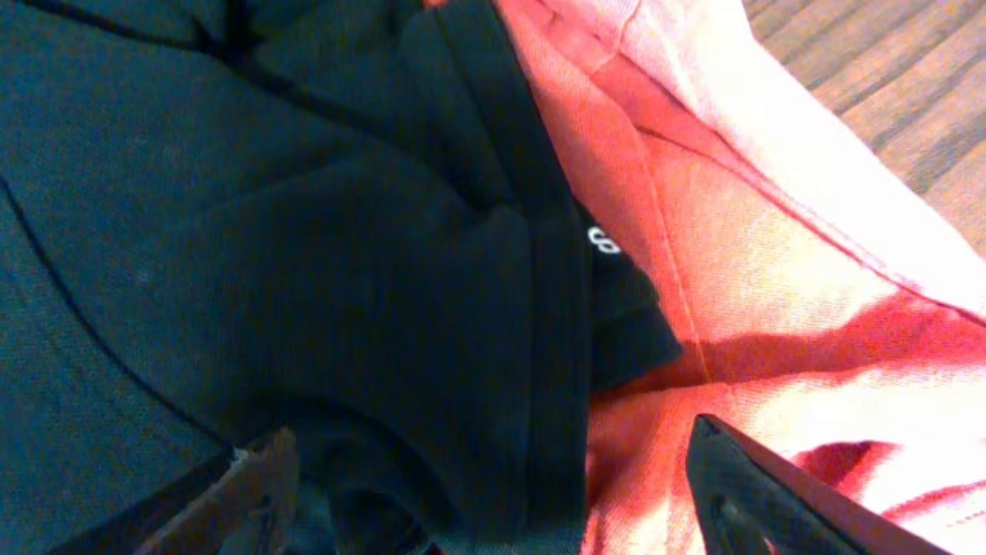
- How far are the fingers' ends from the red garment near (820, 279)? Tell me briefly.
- About 3.8 inches.
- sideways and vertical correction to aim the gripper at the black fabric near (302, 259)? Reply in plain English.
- 1.5 inches left and 1.3 inches up to line up with the black fabric near (302, 259).
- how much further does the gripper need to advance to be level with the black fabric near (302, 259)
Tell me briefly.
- Looks like 0.9 inches.
